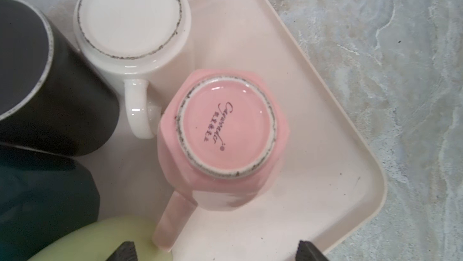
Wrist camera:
With 0.044 metres more along my pointing direction, would I still be short of the pink mug? Yes or no?
Answer: No
how far should the hand go to the side and up or down to be in front of the pink mug
Report lengths in m. Round it.
Answer: 0.01 metres to the right and 0.04 metres up, roughly.
